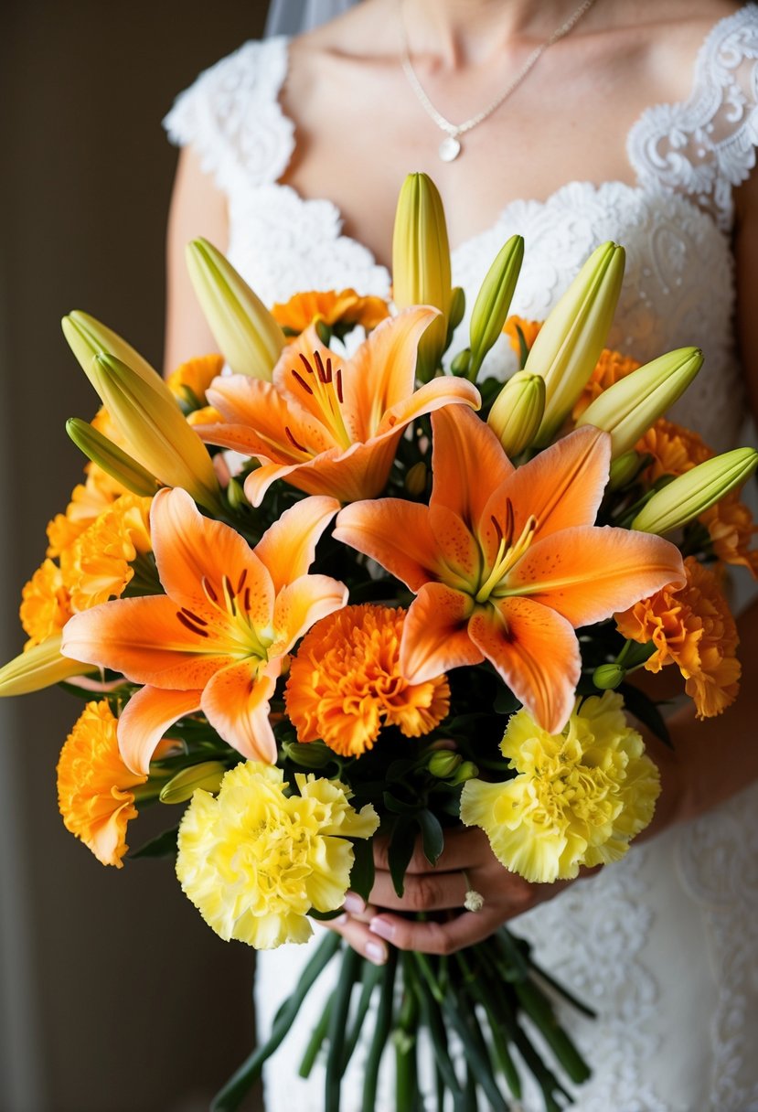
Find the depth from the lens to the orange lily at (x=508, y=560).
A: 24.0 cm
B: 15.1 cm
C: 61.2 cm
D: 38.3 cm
C: 61.2 cm
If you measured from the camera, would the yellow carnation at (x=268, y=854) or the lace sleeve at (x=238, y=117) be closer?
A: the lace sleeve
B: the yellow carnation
B: the yellow carnation
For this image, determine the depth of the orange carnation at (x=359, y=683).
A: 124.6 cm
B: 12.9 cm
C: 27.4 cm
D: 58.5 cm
D: 58.5 cm
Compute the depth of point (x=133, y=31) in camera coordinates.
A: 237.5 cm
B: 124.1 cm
B: 124.1 cm
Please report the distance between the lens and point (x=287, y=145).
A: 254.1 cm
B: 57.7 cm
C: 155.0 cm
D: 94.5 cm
D: 94.5 cm
